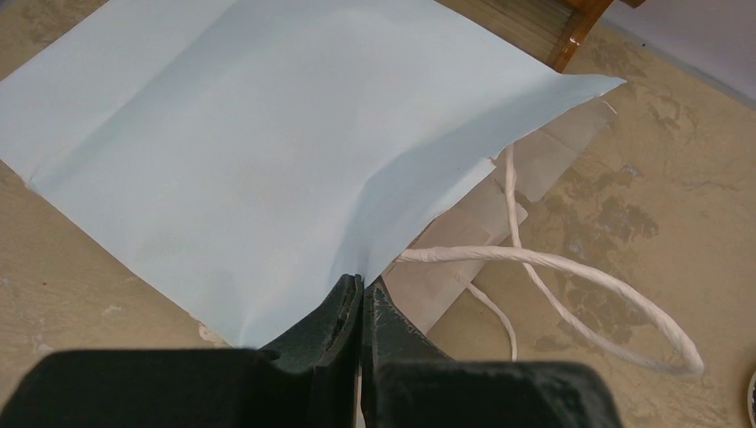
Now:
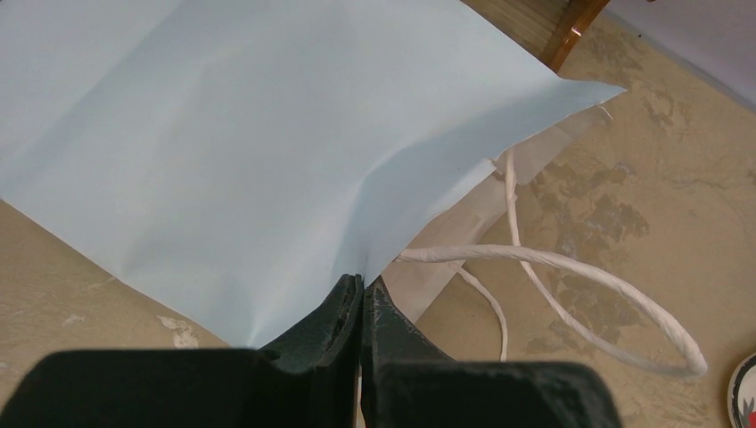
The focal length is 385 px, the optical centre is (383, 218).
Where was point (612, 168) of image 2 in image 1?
[618, 171]
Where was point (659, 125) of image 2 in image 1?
[665, 129]
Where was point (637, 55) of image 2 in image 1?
[641, 63]
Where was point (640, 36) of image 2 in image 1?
[643, 44]
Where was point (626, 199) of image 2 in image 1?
[633, 200]
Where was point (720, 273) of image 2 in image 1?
[736, 274]
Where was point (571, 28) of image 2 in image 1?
[570, 38]
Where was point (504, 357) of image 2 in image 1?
[512, 353]
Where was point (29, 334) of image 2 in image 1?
[74, 322]
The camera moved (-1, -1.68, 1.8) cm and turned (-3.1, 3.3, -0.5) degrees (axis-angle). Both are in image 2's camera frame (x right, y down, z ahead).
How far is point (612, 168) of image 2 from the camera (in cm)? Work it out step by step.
Same point in image 1: (618, 171)
Lens distortion: small
Without the rotation = (618, 171) rotated by (3.1, -3.3, 0.5) degrees = (591, 153)
Disparity in x = 591 - 612 = -21 px
Pixels from centre = 591 - 383 = 208 px
Depth = (focal length · move right - pixels from centre · move ahead) / disparity = (385 · (-1) - 208 · 1.8) / (-21) = (-385 - 374.4) / (-21) = -759.4 / (-21) = 36.2 cm
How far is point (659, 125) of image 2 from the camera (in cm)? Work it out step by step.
Same point in image 1: (665, 129)
Lens distortion: small
Without the rotation = (665, 129) rotated by (3.1, -3.3, 0.5) degrees = (637, 113)
Disparity in x = 637 - 659 = -22 px
Pixels from centre = 637 - 383 = 254 px
Depth = (focal length · move right - pixels from centre · move ahead) / disparity = (385 · (-1) - 254 · 1.8) / (-22) = (-385 - 457.2) / (-22) = -842.2 / (-22) = 38.3 cm
